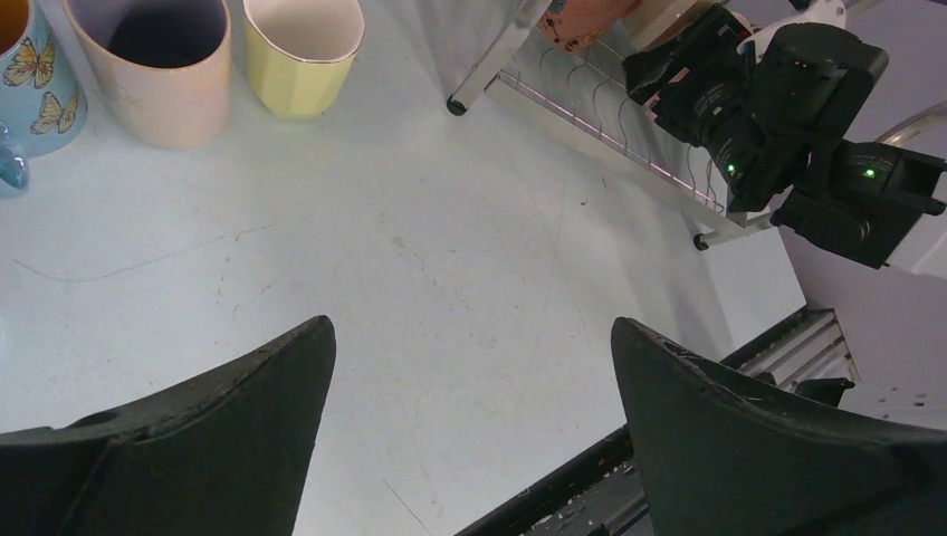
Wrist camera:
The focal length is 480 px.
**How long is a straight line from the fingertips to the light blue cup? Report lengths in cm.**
33.4

